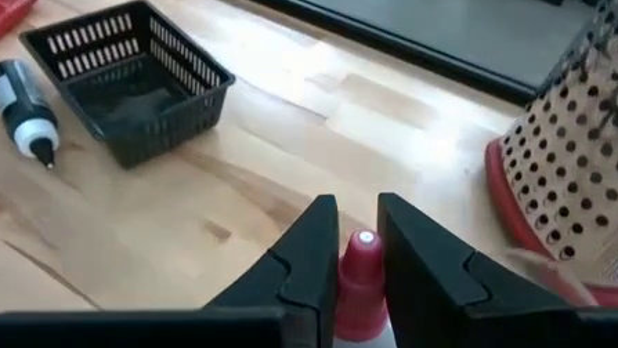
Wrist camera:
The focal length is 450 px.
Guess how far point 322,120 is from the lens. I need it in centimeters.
41.0 cm
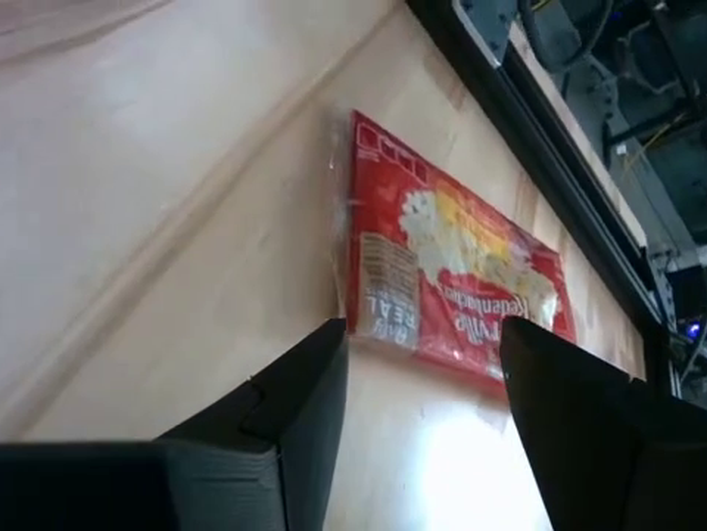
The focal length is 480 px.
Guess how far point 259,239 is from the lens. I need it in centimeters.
16.1 cm
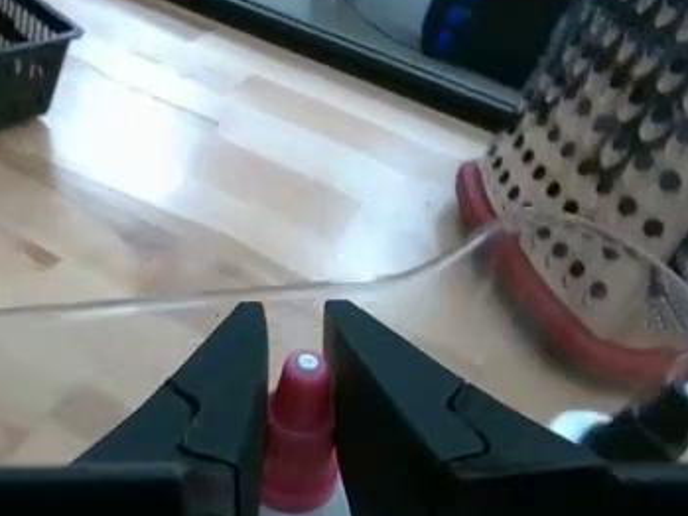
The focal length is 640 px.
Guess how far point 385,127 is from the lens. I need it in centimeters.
42.9 cm
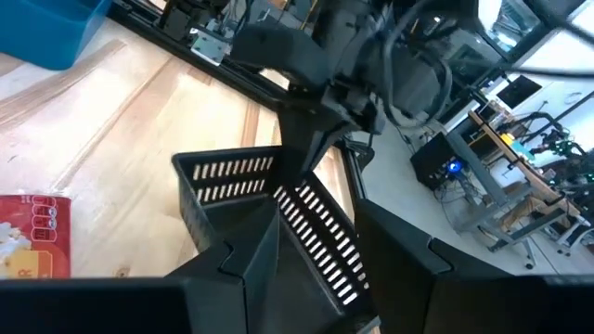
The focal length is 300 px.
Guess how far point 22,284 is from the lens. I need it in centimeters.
3.4 cm
